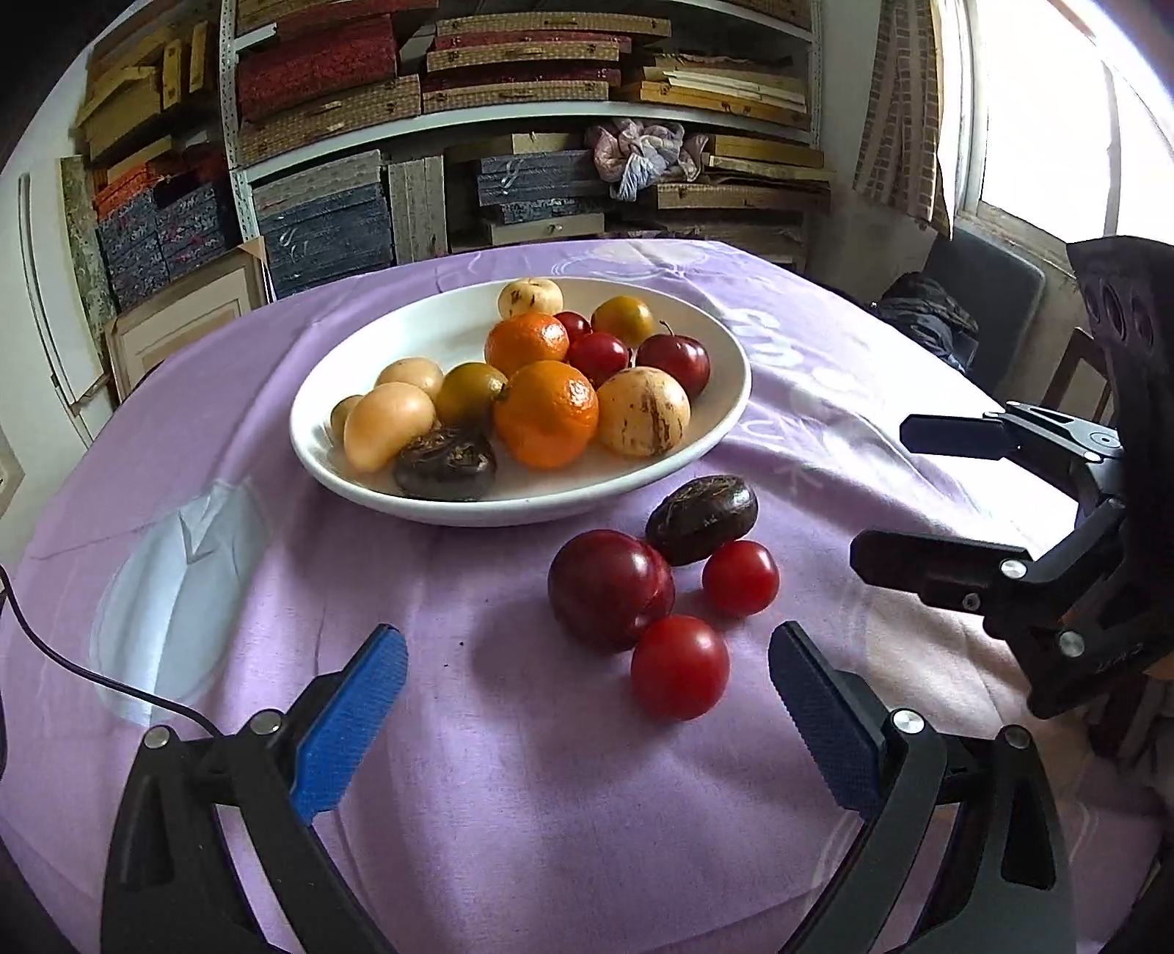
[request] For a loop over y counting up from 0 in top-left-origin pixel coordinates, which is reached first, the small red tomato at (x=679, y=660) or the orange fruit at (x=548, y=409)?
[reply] the orange fruit
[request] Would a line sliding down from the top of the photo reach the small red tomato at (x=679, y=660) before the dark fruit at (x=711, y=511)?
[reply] no
